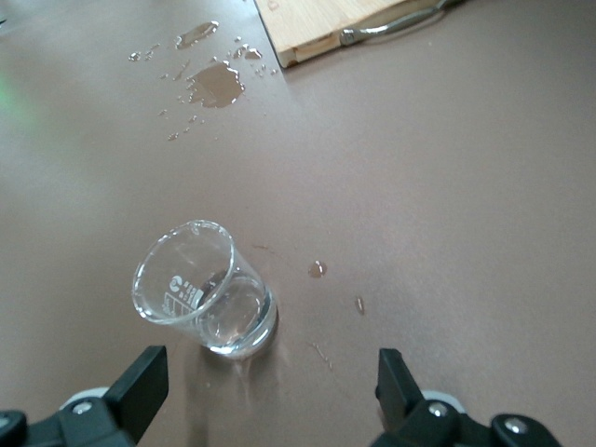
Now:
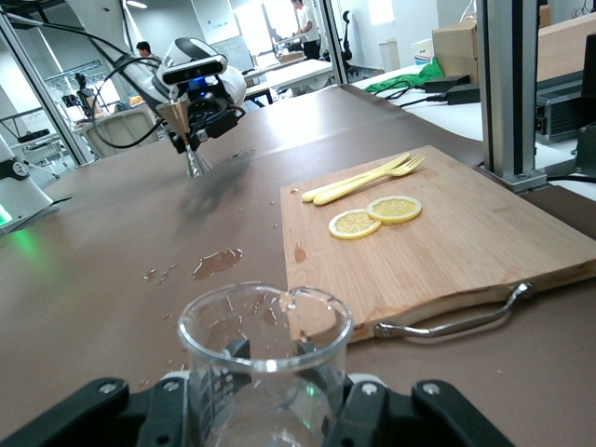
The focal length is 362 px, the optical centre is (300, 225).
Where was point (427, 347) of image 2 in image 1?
[381, 44]
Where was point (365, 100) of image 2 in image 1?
out of view
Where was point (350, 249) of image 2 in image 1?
out of view
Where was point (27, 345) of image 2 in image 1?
[45, 120]
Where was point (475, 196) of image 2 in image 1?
out of view
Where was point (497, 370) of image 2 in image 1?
[429, 43]
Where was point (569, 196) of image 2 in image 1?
out of view
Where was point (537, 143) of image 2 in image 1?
out of view
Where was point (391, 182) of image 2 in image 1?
out of view
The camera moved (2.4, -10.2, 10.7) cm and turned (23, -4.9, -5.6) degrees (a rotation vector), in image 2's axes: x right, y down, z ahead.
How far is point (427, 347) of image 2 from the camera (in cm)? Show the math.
In image 1: (381, 44)
Lens distortion: small
Corrected for the turn = (381, 44) rotated by (-23, 4.9, 5.6) degrees = (414, 209)
Disparity in y = 209 - 347 = -138 px
Pixels from centre = 209 - 225 = -16 px
Depth = (focal length × move down - pixels from centre × move ahead) / disparity = (362 × (-10.2) - (-16) × 10.7) / (-138) = (-3692.4 - (-171.2)) / (-138) = -3521.2 / (-138) = 25.5 cm
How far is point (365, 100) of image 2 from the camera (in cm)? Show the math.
In image 1: out of view, so can't triangulate
Estimated depth ≈ 107.3 cm
